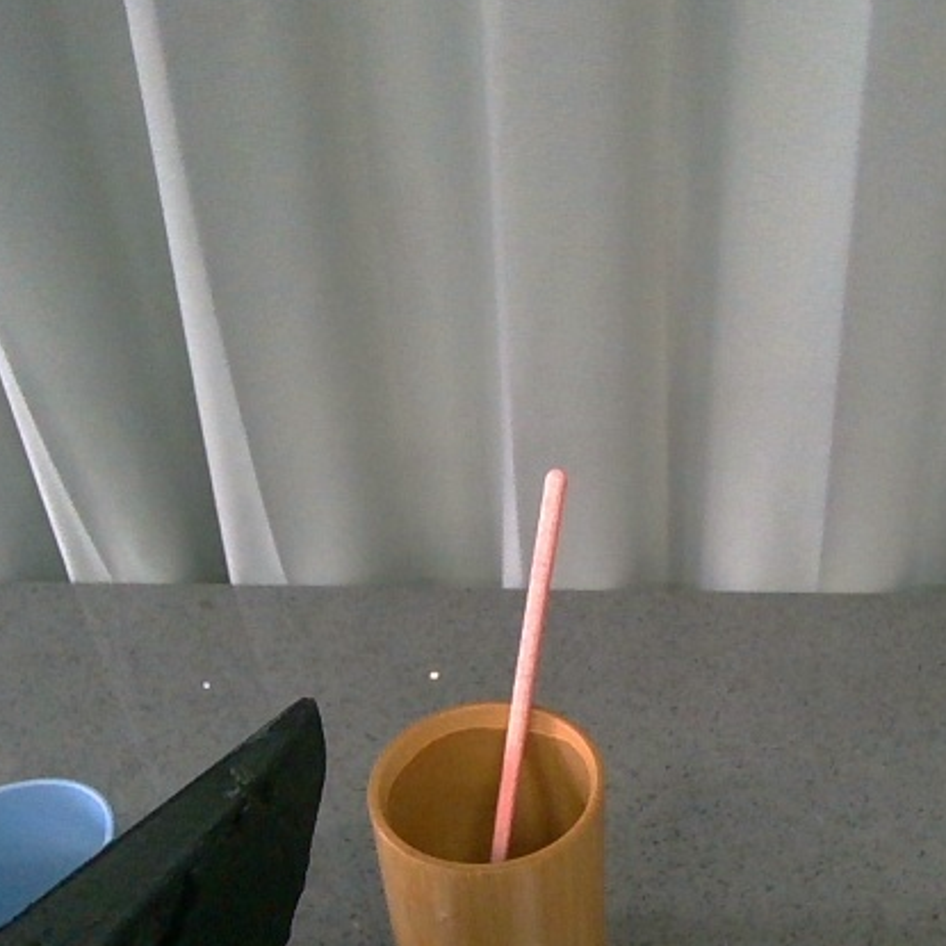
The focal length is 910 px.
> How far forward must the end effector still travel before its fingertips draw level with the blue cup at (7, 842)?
159 mm
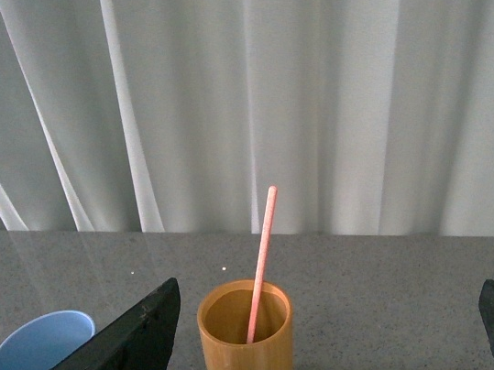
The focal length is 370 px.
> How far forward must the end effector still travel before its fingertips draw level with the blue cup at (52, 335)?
159 mm
